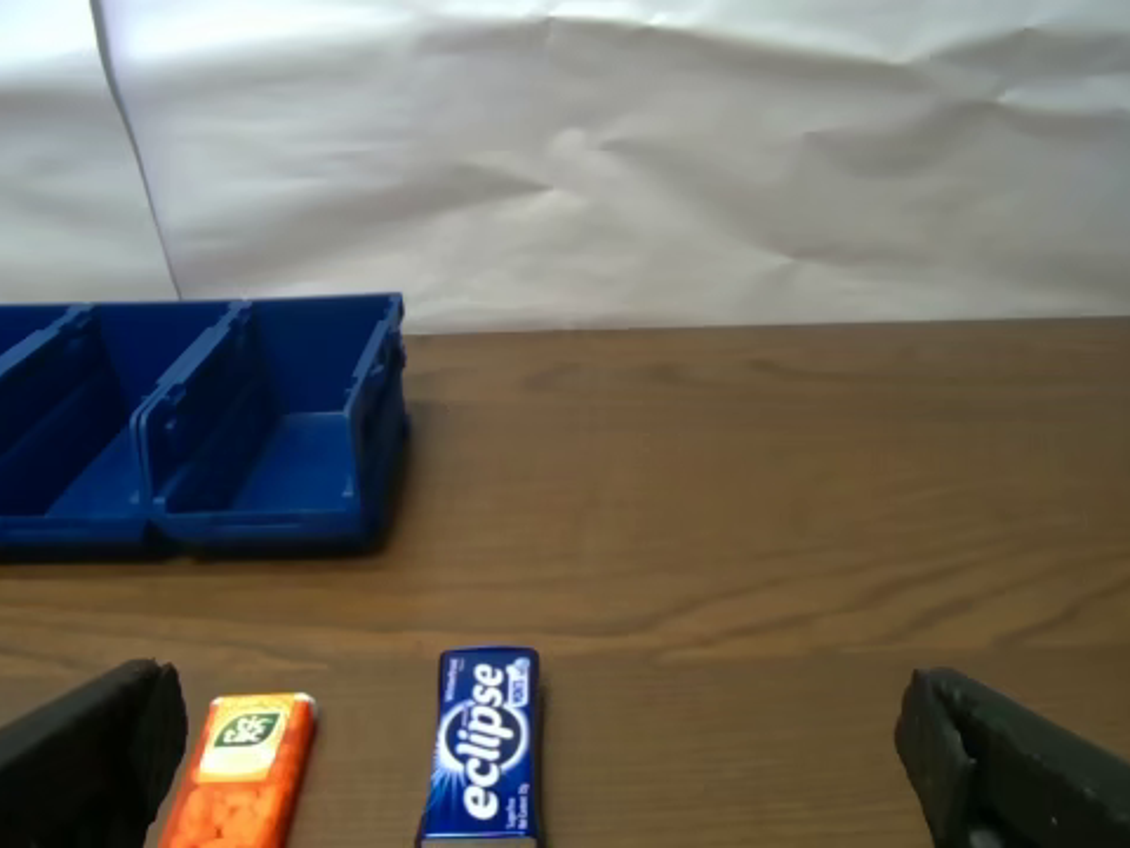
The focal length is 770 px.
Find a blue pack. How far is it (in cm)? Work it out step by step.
Pixel: (483, 792)
Opposite edges: (435, 746), (538, 745)
Size in the image = sqrt((538 - 435)^2 + (746 - 745)^2) = 103 px
Real size ≈ 3.5 cm
Depth = focal length * real size / size in the image = 770 * 3.5 / 103 = 26.2 cm
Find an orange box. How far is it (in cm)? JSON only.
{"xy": [241, 780], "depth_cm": 25.8}
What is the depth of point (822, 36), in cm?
49.7
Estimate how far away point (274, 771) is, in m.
0.261
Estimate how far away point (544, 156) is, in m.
0.536
